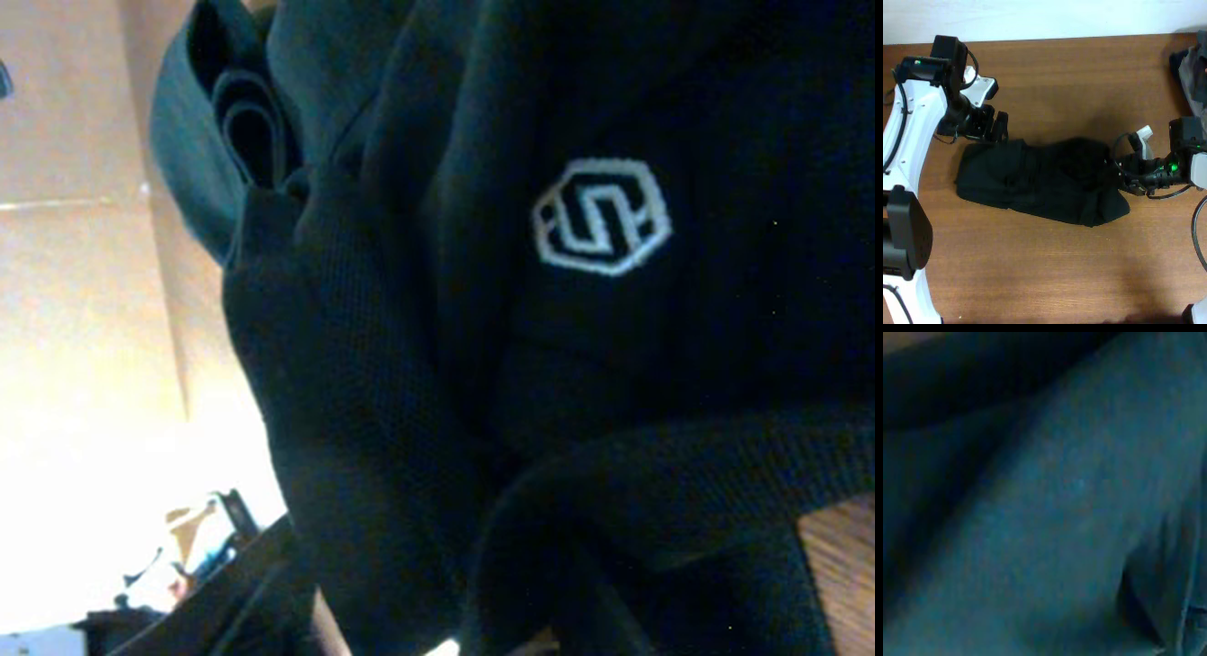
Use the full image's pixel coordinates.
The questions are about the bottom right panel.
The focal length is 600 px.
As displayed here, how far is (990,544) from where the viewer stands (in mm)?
171

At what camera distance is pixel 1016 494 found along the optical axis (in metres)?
0.167

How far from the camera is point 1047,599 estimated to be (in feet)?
0.613

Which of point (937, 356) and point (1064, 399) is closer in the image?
point (1064, 399)

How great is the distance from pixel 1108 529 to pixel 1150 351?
55 mm

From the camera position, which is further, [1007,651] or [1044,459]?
[1007,651]

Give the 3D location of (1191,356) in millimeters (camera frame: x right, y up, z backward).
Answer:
(43, 40, -171)

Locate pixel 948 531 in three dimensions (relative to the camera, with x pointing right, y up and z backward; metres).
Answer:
(-0.027, -0.010, -0.170)

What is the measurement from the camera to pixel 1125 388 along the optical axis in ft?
0.550

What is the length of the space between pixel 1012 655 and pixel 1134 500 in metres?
0.061

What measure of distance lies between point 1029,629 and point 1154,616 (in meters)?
0.043

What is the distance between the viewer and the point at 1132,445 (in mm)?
174

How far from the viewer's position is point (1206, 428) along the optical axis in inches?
7.34

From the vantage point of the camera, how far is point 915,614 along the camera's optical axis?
0.563ft

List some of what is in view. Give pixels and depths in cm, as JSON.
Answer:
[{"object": "garment", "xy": [1082, 511], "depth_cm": 17.8}]

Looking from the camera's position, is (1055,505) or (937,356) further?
(937,356)

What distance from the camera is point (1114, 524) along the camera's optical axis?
0.606 feet

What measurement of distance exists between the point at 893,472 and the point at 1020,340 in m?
0.061
